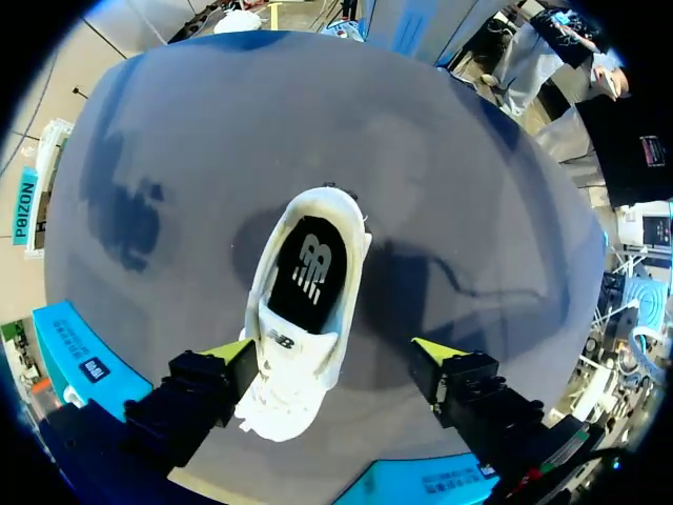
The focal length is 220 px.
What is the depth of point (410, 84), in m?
0.231
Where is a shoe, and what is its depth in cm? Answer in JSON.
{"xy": [300, 348], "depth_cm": 13.8}
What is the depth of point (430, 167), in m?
0.238
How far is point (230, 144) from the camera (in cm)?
22.8
